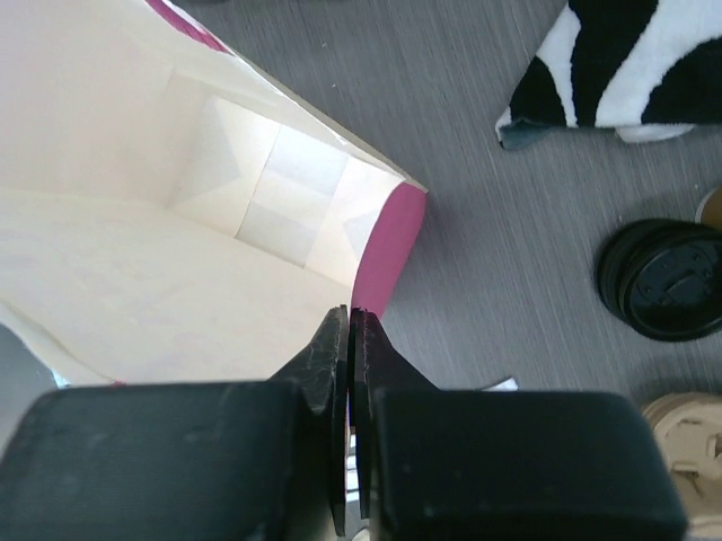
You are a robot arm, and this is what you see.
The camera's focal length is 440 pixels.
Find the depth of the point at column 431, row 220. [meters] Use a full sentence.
The point at column 431, row 220 appears at a camera distance of 0.381 m.
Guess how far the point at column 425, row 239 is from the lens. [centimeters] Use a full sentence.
The point at column 425, row 239 lies at roughly 38.3 cm from the camera.
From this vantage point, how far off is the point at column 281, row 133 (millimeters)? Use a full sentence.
From where the picture was taken, the point at column 281, row 133 is about 365 mm away.
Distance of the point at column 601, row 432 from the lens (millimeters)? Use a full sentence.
The distance between the lens and the point at column 601, row 432 is 33 mm.
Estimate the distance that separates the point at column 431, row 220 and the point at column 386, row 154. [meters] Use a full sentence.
A straight line from the point at column 431, row 220 to the point at column 386, row 154 would be 0.068 m long.
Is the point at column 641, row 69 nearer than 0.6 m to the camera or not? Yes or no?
yes
